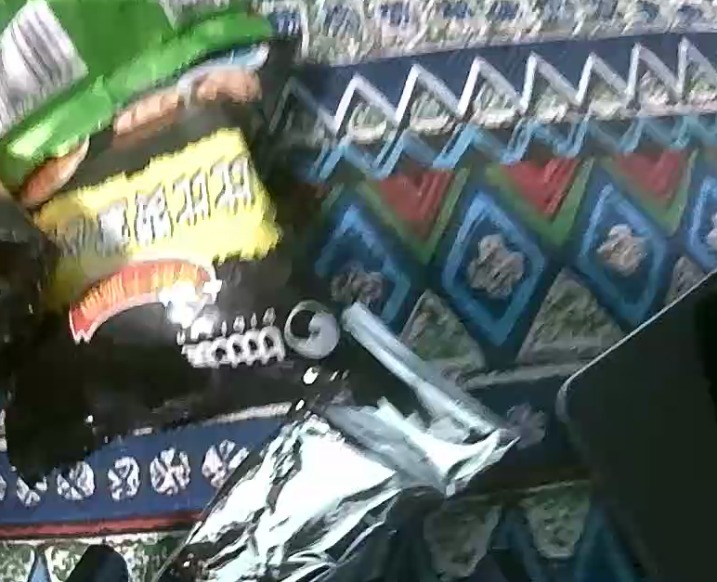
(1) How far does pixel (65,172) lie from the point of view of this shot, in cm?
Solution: 12.0 centimeters.
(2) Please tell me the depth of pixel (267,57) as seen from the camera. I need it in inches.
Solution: 5.4 inches.
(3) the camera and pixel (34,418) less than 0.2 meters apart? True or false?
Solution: True.
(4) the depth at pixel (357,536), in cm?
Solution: 9.8 centimeters.
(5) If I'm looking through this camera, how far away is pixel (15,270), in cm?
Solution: 9.1 centimeters.
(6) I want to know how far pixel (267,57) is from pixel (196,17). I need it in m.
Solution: 0.021 meters.
